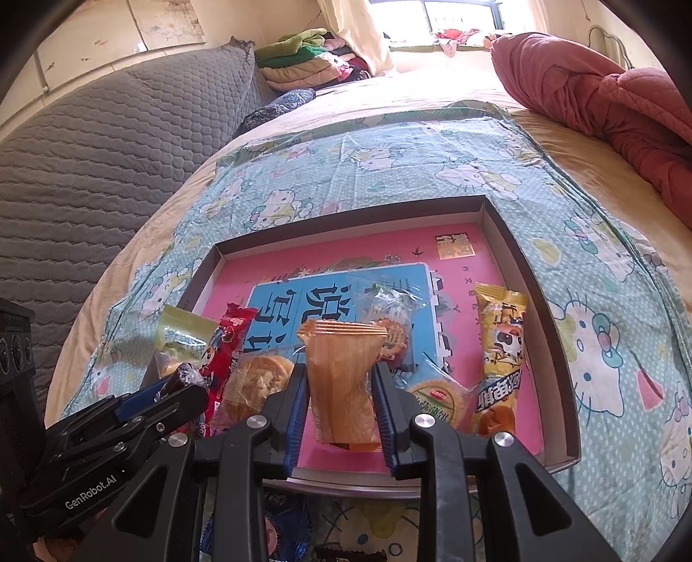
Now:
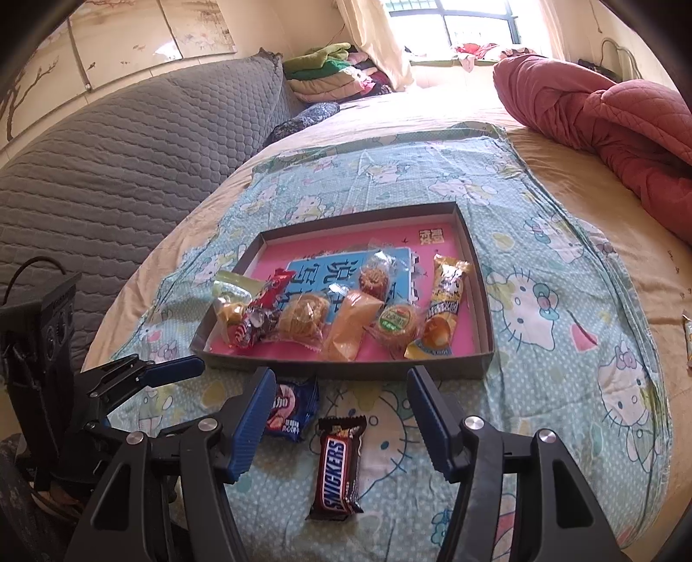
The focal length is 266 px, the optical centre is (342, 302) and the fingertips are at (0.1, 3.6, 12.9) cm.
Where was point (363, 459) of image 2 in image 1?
out of view
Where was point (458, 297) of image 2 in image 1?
[521, 360]
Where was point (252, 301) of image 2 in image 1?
[199, 362]
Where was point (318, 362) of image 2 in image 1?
[300, 482]
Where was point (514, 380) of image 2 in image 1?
[586, 473]
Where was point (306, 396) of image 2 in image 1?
[293, 524]
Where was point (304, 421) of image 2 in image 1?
[295, 557]
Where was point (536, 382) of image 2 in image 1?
[607, 467]
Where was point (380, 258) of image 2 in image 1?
[387, 289]
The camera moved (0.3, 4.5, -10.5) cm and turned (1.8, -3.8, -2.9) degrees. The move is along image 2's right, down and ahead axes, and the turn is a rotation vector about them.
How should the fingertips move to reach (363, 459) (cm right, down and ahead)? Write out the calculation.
Same point in image 1: out of view, so can't triangulate
Estimated depth ≈ 17.4 cm
Right of the camera ≈ 1.6 cm
Down from the camera ≈ 11.8 cm
From the fingertips = (right, down, depth) - fingertips = (1.6, 11.8, 17.4) - (0.1, 3.6, 12.9) = (1.5, 8.2, 4.5) cm
Between the fingers? no
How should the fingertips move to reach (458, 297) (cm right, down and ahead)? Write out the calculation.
Same point in image 1: (521, 360)
Lens distortion: too large to triangulate
Estimated depth ≈ 21.8 cm
Right of the camera ≈ 10.1 cm
Down from the camera ≈ -0.5 cm
From the fingertips = (right, down, depth) - fingertips = (10.1, -0.5, 21.8) - (0.1, 3.6, 12.9) = (10.0, -4.1, 8.9) cm
Between the fingers? no
